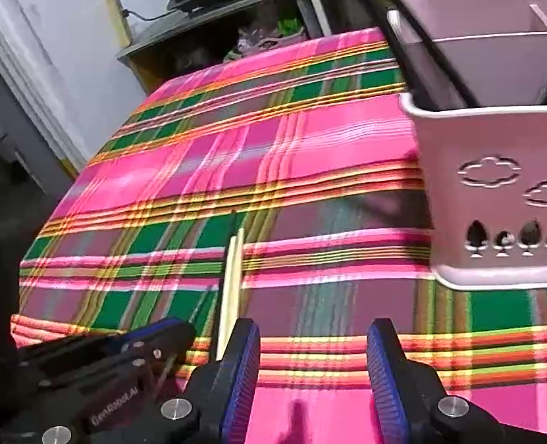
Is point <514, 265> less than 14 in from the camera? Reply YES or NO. YES
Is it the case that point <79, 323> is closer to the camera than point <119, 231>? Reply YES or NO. YES
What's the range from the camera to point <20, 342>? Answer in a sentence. I'd say 13.1 in.
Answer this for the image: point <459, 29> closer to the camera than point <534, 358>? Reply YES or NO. NO
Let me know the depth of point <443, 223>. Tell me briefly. 7.4 in from the camera.
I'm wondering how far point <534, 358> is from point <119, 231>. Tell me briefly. Somewhere around 14.5 in.
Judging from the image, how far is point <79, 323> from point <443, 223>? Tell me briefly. Estimated: 11.6 in.
